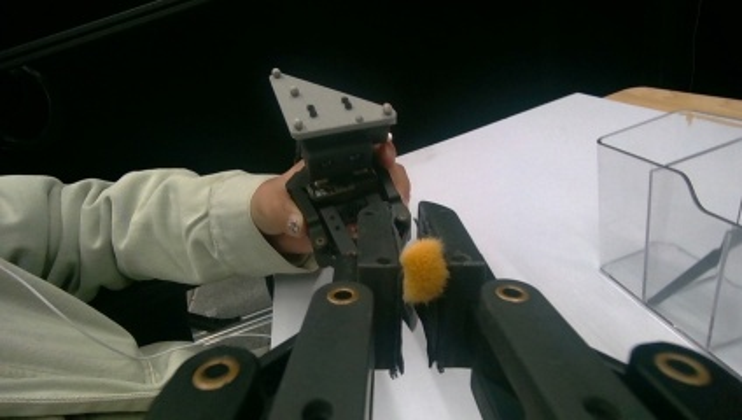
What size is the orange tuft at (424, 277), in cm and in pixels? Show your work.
True span ≈ 1.3 cm
Edge pixels: (421, 239), (427, 302)
Span in the image = sqrt((427 - 421)^2 + (302 - 239)^2) = 63 px
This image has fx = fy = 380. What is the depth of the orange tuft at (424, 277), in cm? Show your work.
Distance = focal length * true span / span in the image = 380 * 1.3 / 63 = 7.8 cm
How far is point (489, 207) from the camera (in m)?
0.386
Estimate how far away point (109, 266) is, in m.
0.392
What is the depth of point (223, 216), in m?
0.326
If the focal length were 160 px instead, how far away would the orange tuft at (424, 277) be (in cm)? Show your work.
Distance = focal length * true span / span in the image = 160 * 1.3 / 63 = 3.3 cm
